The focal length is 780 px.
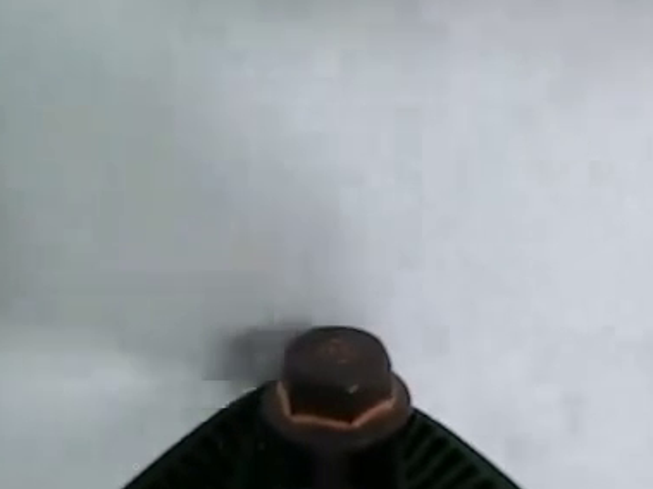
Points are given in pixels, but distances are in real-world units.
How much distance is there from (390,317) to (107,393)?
0.053 meters

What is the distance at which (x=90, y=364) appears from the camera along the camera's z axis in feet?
0.458

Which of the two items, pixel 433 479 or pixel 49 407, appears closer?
pixel 433 479

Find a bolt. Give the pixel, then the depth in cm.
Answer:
(335, 376), 11.4 cm

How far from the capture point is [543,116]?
4.73 inches

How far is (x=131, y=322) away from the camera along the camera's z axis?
13.6cm

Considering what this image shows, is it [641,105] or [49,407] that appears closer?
[641,105]

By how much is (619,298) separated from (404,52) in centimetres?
5.5

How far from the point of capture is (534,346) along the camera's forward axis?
13.4 centimetres

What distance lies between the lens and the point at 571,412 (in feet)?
0.454

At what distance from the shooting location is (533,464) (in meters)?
0.142

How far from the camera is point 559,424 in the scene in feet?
0.457

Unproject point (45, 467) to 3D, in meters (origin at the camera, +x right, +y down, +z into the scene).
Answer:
(-0.053, 0.042, 0.148)

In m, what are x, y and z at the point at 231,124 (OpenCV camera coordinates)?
(-0.015, -0.019, 0.123)

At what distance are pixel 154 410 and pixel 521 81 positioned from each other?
0.281 feet

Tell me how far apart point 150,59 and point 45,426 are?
0.070 metres

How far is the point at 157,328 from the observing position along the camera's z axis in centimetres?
13.7

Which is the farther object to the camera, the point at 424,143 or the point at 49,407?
the point at 49,407
